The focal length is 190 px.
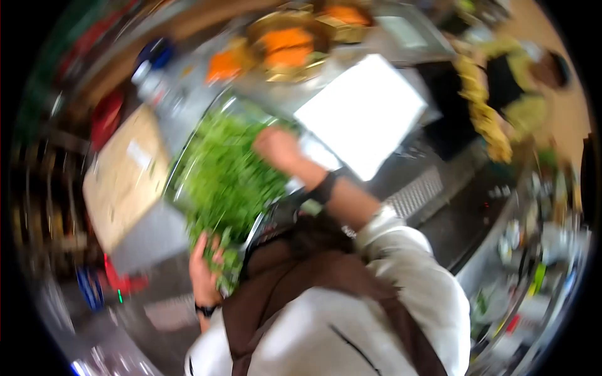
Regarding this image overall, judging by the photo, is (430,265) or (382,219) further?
(382,219)

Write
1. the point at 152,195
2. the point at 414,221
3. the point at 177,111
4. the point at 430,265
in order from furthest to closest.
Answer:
the point at 414,221
the point at 177,111
the point at 152,195
the point at 430,265

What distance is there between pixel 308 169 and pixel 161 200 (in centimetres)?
43.3

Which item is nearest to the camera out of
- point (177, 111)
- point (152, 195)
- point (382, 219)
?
point (382, 219)

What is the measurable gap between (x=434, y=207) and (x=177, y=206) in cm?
191.4

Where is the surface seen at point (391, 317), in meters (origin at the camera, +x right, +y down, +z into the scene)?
(0.088, 0.135, 0.141)

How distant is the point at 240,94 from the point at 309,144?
10.38 inches

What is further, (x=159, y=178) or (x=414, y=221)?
(x=414, y=221)

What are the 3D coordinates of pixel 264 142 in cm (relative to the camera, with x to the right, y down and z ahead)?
(-8.0, -8.2, 39.5)

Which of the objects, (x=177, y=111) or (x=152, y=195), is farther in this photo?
(x=177, y=111)

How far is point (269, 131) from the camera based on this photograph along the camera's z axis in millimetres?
385

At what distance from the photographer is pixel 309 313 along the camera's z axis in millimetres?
171

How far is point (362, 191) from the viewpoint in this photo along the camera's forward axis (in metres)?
0.357

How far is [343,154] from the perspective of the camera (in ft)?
1.696

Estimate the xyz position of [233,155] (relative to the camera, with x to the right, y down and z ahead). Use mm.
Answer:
(-171, -65, 449)

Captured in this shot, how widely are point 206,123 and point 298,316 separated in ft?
1.676

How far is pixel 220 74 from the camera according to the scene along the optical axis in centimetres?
52.4

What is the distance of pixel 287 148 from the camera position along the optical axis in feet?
1.234

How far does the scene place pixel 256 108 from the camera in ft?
1.741

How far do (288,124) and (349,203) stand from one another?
0.978 feet

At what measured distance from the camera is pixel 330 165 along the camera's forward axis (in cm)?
52.7

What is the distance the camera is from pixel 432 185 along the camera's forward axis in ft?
5.033

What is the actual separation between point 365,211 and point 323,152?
0.240m
